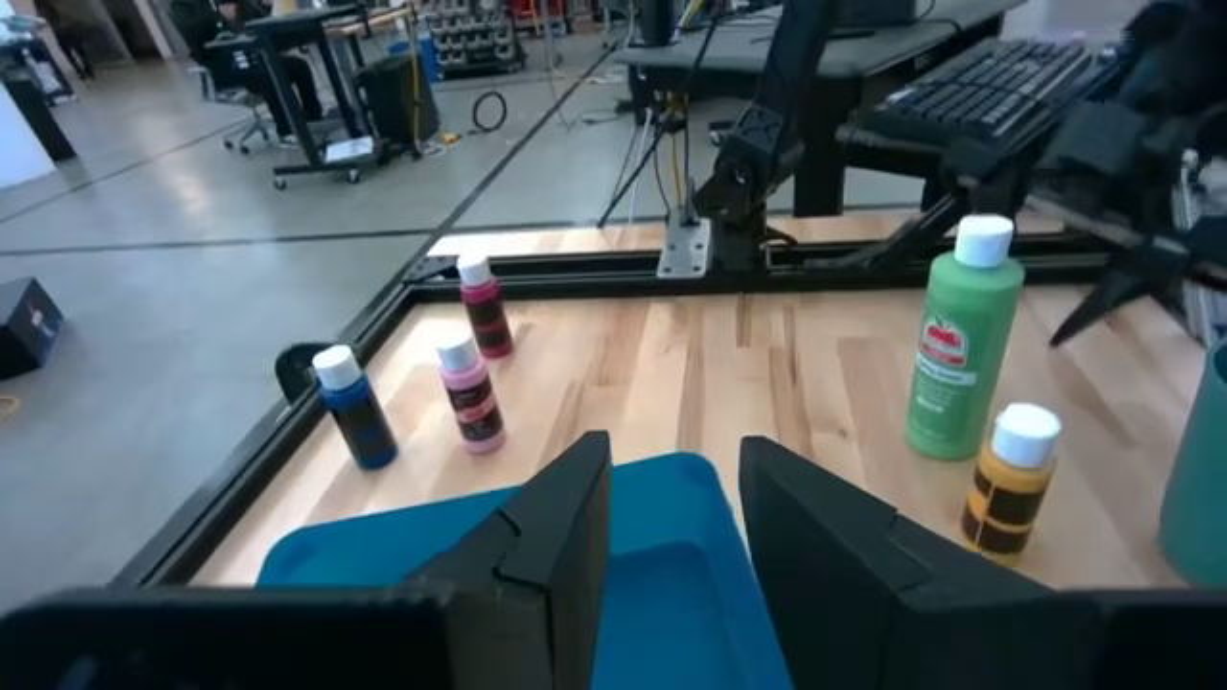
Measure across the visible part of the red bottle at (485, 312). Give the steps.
True size ≈ 10.2 cm
Edges: (471, 253), (497, 357)
Size in pixels = √((497 − 471)² + (357 − 253)²) = 107 px
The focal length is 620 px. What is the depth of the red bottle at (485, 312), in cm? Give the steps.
Depth = focal length × true size / size in pixels = 620 × 10.2 / 107 = 59.1 cm
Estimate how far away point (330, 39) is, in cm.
364.7
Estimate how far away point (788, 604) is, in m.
0.084
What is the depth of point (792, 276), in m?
0.616
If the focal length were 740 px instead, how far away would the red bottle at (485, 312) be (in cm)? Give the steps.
Depth = focal length × true size / size in pixels = 740 × 10.2 / 107 = 70.5 cm
